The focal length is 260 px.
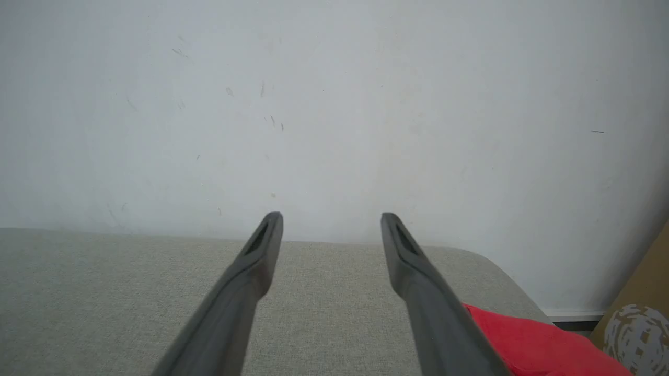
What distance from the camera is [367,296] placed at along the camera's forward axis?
34.5 cm

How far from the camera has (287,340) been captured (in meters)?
0.28

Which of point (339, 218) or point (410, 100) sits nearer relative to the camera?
point (410, 100)

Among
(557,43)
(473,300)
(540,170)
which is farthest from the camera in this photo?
(540,170)

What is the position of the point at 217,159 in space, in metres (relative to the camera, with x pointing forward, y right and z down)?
(0.535, -0.240, -0.057)

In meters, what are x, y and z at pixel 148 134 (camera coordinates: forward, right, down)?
(0.518, -0.375, -0.106)

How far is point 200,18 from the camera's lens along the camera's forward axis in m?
0.44

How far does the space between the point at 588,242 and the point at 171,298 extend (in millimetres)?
858

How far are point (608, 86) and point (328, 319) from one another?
657 mm

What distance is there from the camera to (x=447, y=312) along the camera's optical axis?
6.4 centimetres

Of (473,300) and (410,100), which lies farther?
(410,100)

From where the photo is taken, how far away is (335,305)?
0.33m

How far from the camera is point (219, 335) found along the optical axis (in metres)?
0.06

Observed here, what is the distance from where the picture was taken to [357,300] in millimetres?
337

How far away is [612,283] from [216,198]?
3.349ft

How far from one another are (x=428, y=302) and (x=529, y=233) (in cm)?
67.6

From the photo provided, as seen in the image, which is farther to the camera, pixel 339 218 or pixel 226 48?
pixel 339 218

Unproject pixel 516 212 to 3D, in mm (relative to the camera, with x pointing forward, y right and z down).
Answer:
(567, 408, 57)

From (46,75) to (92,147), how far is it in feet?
0.51

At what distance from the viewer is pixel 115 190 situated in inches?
22.34

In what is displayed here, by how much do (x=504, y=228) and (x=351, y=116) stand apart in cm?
43.1

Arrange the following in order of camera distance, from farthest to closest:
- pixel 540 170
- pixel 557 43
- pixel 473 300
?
pixel 540 170 → pixel 557 43 → pixel 473 300

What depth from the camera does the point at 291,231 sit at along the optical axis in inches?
23.58
